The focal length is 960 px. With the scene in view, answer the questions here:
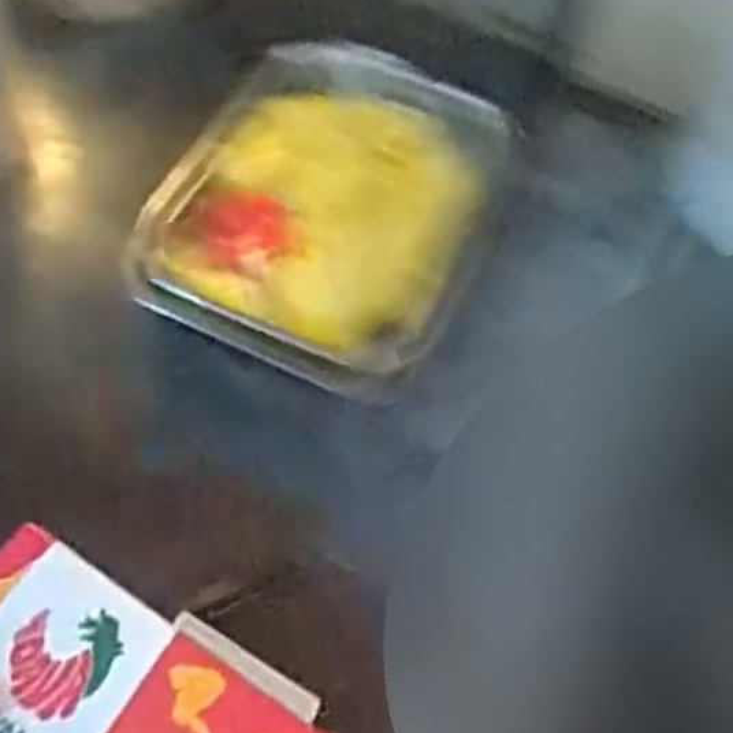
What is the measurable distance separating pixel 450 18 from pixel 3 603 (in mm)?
731

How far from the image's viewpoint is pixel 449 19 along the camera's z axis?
3.057 ft

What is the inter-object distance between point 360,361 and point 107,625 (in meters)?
0.288

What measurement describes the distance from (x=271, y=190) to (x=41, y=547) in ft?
1.249

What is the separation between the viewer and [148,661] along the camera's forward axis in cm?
40.1

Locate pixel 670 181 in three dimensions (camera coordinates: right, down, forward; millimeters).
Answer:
(269, -167, 848)

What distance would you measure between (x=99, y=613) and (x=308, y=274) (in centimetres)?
34.1

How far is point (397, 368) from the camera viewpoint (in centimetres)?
64.5

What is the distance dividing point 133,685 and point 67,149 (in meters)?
0.520

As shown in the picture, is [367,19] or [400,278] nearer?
[400,278]

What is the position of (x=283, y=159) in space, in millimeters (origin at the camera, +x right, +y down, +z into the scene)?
(-66, -164, 738)

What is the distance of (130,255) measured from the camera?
0.680m

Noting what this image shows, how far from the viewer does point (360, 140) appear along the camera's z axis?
76.7 centimetres

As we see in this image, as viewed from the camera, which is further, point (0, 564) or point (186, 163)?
point (186, 163)

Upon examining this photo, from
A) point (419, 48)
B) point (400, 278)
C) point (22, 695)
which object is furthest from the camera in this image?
point (419, 48)

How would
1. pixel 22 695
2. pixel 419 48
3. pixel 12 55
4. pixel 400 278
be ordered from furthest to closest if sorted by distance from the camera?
pixel 419 48 → pixel 12 55 → pixel 400 278 → pixel 22 695

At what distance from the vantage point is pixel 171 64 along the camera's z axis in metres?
0.936

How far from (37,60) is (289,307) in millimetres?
415

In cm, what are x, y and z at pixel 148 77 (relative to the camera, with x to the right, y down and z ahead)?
(-22.4, -29.6, 94.0)

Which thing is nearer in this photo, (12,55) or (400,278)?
(400,278)

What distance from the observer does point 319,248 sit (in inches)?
28.23

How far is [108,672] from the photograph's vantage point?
39.6 centimetres

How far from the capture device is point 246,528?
2.040ft
